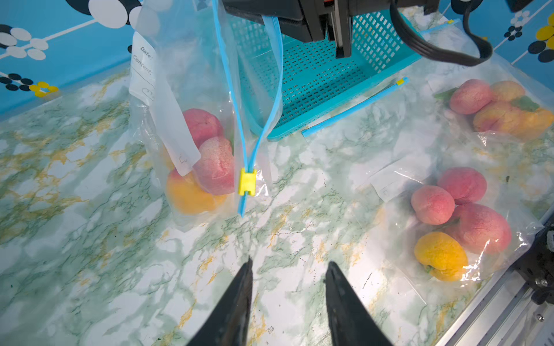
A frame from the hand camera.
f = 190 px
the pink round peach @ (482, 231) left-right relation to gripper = right
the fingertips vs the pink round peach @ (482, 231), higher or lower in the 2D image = lower
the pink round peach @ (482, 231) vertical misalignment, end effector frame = down 12.5cm
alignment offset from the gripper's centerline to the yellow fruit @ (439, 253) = right 22.6cm, then down 15.2cm
